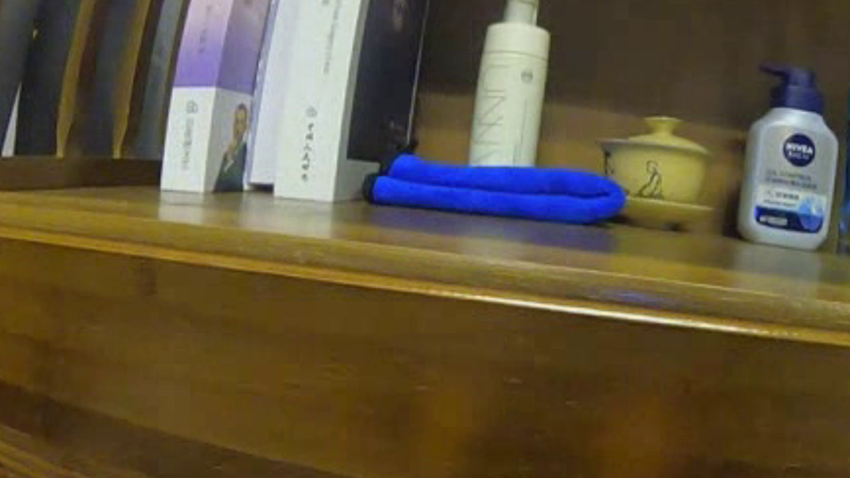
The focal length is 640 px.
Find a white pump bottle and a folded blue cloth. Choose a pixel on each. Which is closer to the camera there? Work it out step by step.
White pump bottle: at (512, 67), depth ≈ 36.9 cm
Folded blue cloth: at (496, 192), depth ≈ 32.6 cm
Compare the depths: 32.6 < 36.9
Closer to the camera: folded blue cloth
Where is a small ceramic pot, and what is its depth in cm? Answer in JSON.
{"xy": [657, 169], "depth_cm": 38.4}
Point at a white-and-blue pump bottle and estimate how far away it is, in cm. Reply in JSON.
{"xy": [788, 163], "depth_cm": 38.1}
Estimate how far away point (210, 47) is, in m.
0.276
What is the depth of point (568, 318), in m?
0.140
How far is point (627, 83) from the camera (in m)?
0.466
